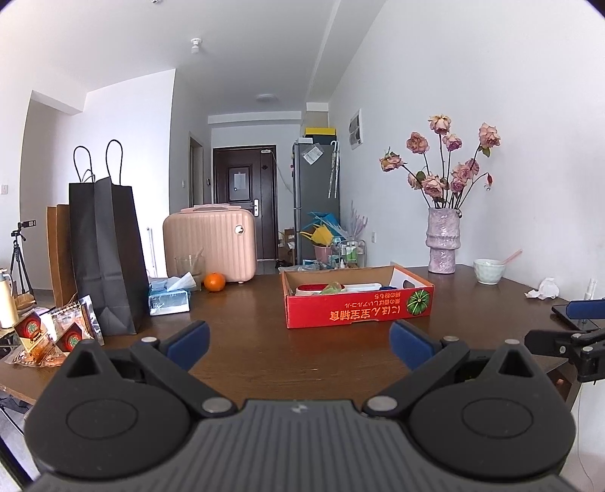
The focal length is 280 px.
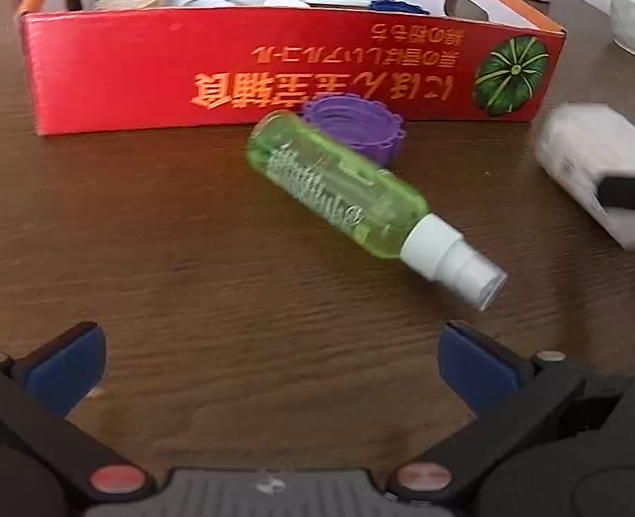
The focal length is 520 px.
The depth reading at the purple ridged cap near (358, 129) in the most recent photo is 0.259 m.
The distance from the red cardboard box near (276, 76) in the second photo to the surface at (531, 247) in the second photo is 0.158 m.
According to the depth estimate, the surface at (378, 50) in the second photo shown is 0.269 m from the camera.
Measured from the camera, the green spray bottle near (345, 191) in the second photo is 0.220 m away.
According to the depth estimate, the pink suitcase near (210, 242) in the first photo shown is 0.863 m from the camera.
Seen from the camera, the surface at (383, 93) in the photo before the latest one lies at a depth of 1.814 m.
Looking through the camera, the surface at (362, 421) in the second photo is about 0.169 m away.
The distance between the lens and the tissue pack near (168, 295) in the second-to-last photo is 0.627 m.
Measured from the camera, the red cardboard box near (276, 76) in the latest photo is 0.264 m away.
